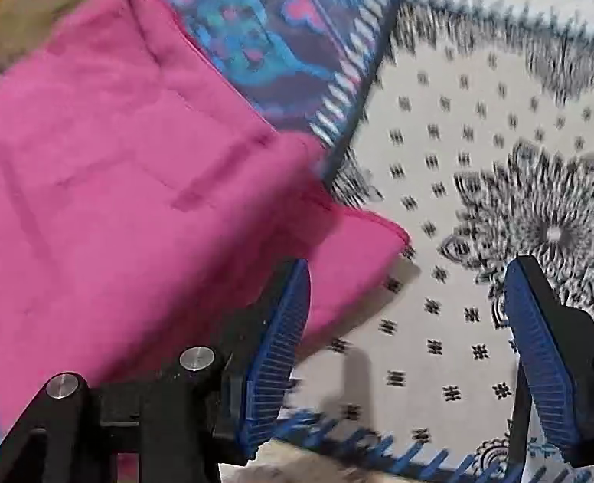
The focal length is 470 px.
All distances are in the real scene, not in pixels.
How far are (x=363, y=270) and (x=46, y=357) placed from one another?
117 mm

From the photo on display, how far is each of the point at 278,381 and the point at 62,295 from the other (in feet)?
0.315

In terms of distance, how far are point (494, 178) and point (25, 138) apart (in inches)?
9.56

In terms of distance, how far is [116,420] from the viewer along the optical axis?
78mm

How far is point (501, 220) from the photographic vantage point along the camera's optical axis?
0.209m

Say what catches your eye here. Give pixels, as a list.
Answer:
- pink pants (112, 183)

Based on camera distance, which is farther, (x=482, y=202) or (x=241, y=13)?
(x=241, y=13)

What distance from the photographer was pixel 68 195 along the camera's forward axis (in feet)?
0.606

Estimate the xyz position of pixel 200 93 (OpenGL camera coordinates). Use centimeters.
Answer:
(-5.0, 7.1, -22.5)

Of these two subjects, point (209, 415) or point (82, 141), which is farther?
point (82, 141)

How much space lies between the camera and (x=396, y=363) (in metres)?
0.177

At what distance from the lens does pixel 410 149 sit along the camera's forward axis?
23.4 centimetres

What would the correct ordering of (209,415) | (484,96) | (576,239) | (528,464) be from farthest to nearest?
(484,96) > (576,239) > (528,464) > (209,415)

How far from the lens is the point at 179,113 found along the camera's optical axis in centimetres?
21.7

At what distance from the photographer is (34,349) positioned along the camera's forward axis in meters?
0.143

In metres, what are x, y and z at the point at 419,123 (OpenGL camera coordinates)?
(0.065, 0.063, -0.240)

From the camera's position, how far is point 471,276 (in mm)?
198

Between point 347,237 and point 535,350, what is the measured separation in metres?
0.098
